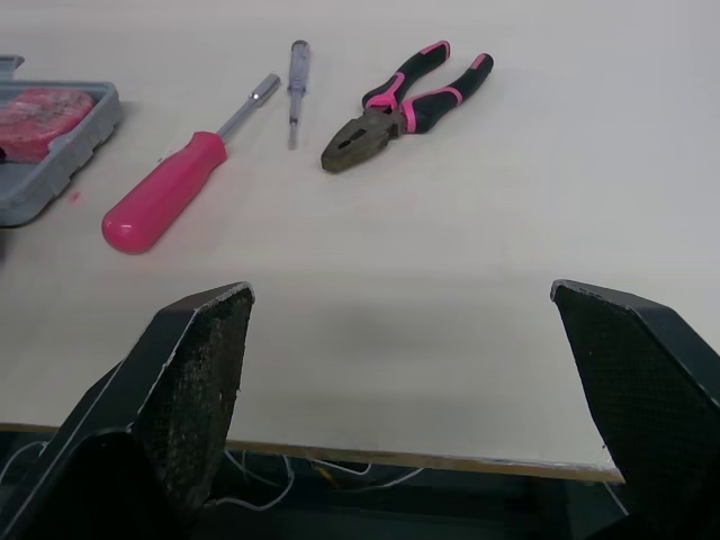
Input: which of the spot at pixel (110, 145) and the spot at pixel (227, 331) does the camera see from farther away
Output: The spot at pixel (110, 145)
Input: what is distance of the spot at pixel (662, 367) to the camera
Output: 65 mm
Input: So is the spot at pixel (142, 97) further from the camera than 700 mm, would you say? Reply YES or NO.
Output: NO
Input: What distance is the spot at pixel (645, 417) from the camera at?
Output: 68 mm
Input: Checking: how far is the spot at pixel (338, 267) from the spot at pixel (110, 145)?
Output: 178 mm
